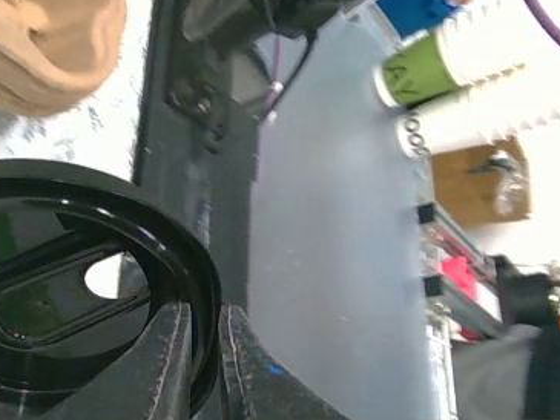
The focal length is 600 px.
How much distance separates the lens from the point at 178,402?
0.336 ft

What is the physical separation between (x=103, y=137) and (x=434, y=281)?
55.6 cm

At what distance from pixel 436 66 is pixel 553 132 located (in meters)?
1.854

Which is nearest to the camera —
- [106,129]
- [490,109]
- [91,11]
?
[91,11]

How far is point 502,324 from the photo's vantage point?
99.9 cm

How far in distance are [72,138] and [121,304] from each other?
0.239m

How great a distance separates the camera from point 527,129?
0.795 m

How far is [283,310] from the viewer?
510 mm

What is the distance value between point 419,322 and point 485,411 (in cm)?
28.9

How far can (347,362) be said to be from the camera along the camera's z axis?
58.5 centimetres

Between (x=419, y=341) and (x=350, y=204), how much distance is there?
205mm

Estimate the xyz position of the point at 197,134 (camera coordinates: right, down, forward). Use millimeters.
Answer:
(-65, -59, 468)

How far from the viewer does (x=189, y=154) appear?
1.492ft

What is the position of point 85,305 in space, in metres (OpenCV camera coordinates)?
(-0.051, 0.025, 0.152)

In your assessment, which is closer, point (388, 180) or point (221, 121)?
point (221, 121)

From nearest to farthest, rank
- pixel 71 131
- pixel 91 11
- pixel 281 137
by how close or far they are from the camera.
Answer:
pixel 91 11, pixel 71 131, pixel 281 137

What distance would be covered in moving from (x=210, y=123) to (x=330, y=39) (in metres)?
0.330

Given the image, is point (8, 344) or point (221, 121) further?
point (221, 121)

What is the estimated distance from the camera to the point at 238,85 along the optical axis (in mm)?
536

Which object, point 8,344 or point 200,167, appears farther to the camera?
point 200,167

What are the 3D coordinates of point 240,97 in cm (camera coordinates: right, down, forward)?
(-3.6, -9.9, 53.5)

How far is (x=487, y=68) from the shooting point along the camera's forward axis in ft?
2.557

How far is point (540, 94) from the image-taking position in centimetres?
76.8
